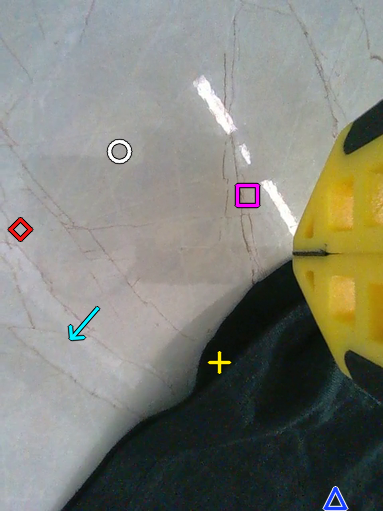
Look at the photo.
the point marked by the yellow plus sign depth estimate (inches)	4.2
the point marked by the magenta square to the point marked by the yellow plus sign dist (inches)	2.3
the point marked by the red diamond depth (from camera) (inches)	3.3
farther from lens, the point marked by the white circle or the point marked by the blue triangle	point marked by the blue triangle
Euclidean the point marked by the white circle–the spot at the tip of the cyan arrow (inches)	2.3
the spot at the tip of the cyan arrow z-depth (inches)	3.7
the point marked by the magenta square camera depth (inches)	4.2
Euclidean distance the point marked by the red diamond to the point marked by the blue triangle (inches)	6.6
